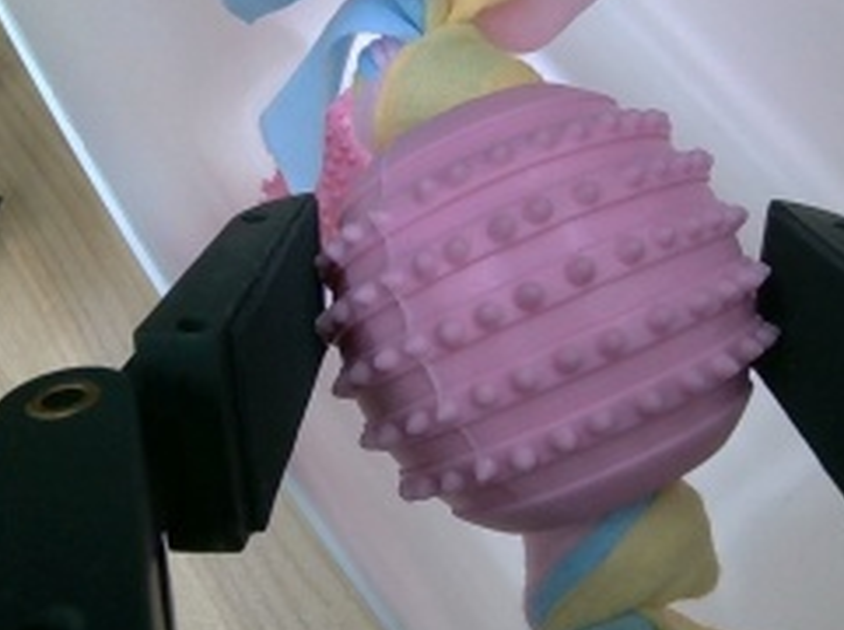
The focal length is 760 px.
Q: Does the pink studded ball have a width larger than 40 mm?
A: yes
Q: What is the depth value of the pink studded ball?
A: 79 mm
